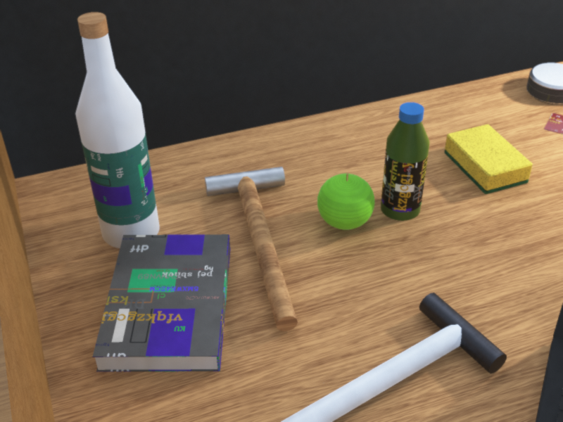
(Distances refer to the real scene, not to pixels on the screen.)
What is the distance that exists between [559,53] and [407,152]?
2.717ft

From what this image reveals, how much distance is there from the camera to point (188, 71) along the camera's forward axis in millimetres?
1303

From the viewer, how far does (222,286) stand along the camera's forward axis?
2.879 feet

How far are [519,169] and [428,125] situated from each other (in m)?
0.191

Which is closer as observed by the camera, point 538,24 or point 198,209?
point 198,209

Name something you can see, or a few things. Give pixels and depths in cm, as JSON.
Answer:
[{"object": "bottle", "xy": [114, 141], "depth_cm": 86.4}]

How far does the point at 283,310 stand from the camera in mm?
847

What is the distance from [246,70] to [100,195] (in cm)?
50.9

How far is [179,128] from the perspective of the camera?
4.483 feet

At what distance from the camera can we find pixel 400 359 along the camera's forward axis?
0.792 metres

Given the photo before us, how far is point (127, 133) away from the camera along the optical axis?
866mm

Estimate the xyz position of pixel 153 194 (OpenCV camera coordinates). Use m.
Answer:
(-0.164, -0.021, 0.955)

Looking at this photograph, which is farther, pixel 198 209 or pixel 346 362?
pixel 198 209

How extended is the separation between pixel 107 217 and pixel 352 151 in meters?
0.391

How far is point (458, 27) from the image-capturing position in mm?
1455

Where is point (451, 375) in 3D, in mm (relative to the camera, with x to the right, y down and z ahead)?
(183, 177, 806)

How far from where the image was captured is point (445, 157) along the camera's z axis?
111.6 centimetres

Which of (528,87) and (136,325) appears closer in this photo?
(136,325)
